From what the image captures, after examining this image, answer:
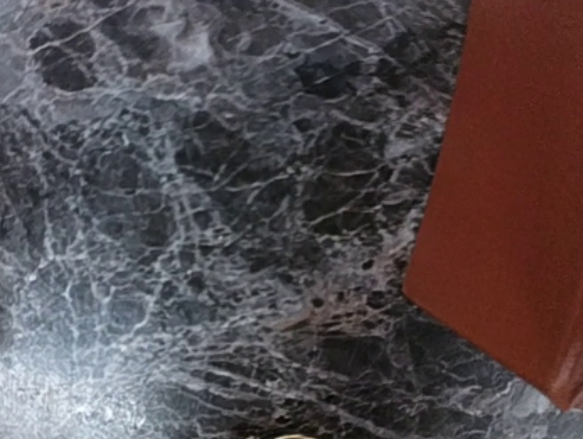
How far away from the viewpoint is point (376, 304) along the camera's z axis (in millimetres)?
95

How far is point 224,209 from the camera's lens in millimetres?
94

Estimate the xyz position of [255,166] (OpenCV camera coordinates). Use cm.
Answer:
(-0.7, -1.0, 9.4)

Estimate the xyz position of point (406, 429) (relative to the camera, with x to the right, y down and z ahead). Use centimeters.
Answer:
(2.6, 4.6, 9.6)

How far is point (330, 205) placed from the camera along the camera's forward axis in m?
0.09

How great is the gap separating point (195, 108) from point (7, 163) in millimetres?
44

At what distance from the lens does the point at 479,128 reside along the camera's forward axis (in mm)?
75

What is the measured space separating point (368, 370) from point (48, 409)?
73mm

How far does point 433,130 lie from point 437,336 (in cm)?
4.3

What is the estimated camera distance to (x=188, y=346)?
94 millimetres

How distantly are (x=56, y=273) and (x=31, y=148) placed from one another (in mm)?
28

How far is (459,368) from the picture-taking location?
0.10 m

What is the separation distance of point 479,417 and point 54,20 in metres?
0.13

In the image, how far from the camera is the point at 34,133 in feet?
0.30

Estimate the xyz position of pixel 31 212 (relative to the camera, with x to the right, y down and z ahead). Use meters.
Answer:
(-0.056, -0.002, 0.092)

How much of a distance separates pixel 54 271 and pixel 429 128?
0.277ft

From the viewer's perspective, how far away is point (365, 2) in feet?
0.31

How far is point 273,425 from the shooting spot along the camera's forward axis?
0.10 meters
